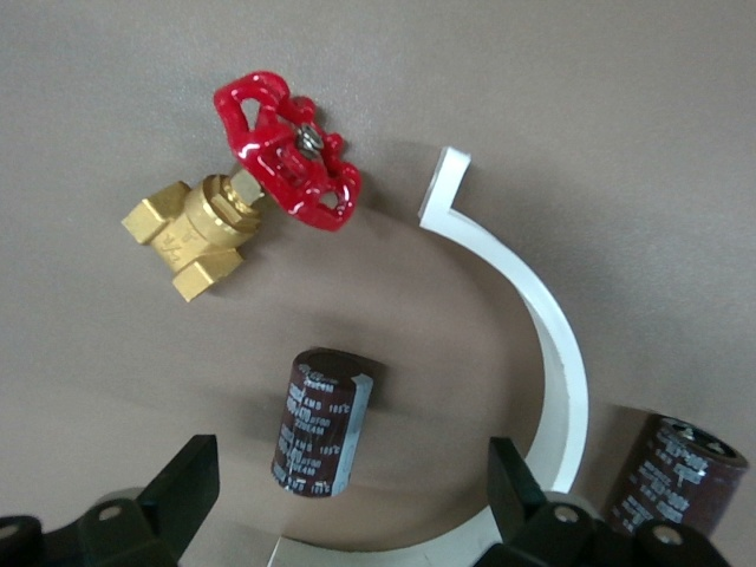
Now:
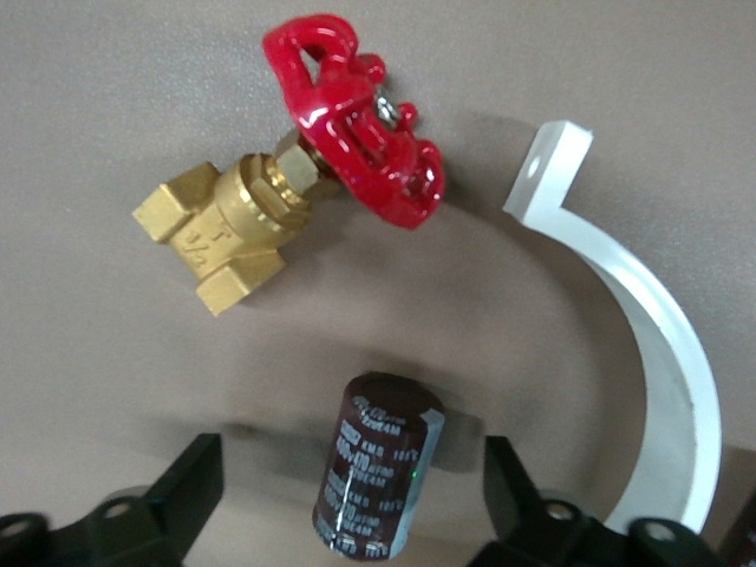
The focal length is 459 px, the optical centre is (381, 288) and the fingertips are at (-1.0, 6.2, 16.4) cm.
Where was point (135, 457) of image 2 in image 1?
[129, 422]
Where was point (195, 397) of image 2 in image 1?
[176, 371]
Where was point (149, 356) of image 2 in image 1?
[136, 337]
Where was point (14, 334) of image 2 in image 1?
[26, 322]
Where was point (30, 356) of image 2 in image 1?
[38, 340]
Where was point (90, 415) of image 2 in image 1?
[90, 388]
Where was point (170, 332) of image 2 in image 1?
[153, 317]
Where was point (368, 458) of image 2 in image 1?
[309, 411]
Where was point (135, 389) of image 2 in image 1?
[126, 366]
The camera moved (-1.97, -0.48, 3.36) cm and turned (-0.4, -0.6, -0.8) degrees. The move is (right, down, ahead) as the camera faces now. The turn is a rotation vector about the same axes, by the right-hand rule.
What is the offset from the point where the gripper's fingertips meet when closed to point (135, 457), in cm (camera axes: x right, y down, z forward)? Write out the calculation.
Same point in image 1: (129, 422)
Lens distortion: small
Corrected for the turn = (129, 422) rotated by (0.4, 0.6, 0.8) degrees = (134, 414)
Parallax in y = 414 - 457 = -43 px
Pixels from centre = 414 - 288 = 126 px
Depth = (focal length · move down - pixels from centre · move ahead) / parallax = (459 · (-0.48) - 126 · 3.36) / (-43) = (-220.32 - 423.36) / (-43) = -643.68 / (-43) = 15.0 cm
Right of the camera = (x - centre x) · depth / focal length = (135 - 381) · 15.0 / 459 = -8.0 cm
Down from the camera = (y - centre y) · depth / focal length = (457 - 288) · 15.0 / 459 = 5.5 cm
Offset = (right, down, depth) - fingertips = (-8.0, 5.5, 15.0) - (-1.0, 6.2, 16.4) = (-7.0, -0.7, -1.4) cm
Would the fingertips close on that exact spot? no
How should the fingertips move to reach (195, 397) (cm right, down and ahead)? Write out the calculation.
Same point in image 1: (176, 371)
Lens distortion: small
Corrected for the turn = (176, 371) rotated by (0.4, 0.6, 0.8) degrees = (181, 365)
Parallax in y = 365 - 397 = -32 px
Pixels from centre = 365 - 288 = 77 px
Depth = (focal length · move down - pixels from centre · move ahead) / parallax = (459 · (-0.48) - 77 · 3.36) / (-32) = (-220.32 - 258.72) / (-32) = -479.04 / (-32) = 15.0 cm
Right of the camera = (x - centre x) · depth / focal length = (195 - 381) · 15.0 / 459 = -6.1 cm
Down from the camera = (y - centre y) · depth / focal length = (397 - 288) · 15.0 / 459 = 3.6 cm
Offset = (right, down, depth) - fingertips = (-6.1, 3.6, 15.0) - (-1.0, 6.2, 16.4) = (-5.1, -2.6, -1.4) cm
Would the fingertips close on that exact spot? no
